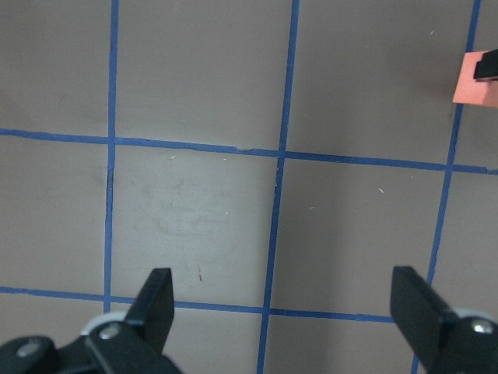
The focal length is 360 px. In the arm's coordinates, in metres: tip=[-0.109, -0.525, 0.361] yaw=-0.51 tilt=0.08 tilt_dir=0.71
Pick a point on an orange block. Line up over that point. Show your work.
Orange block: at (475, 93)
Going straight down, the gripper lands at: (262, 179)
Gap right in the picture ≈ 0.248 m
Gap up in the picture ≈ 0.107 m
Picture right, in the arm's axes = (cos(yaw), sin(yaw)) = (cos(-0.51), sin(-0.51)) = (0.873, -0.488)
Picture up, in the arm's axes = (-sin(yaw), cos(yaw)) = (0.488, 0.873)
Move = gap right × picture right + gap up × picture up = 0.248 × (0.873, -0.488) + 0.107 × (0.488, 0.873) = (0.269, -0.028) m
New position = tip + move = (-0.109, -0.525) + (0.269, -0.028) = (0.160, -0.553) m
Length of the move = √(0.269² + (-0.028)²) = 0.270 m
Lined up to begin with (within 0.02 m)? 0.270 ≥ 0.02, so no
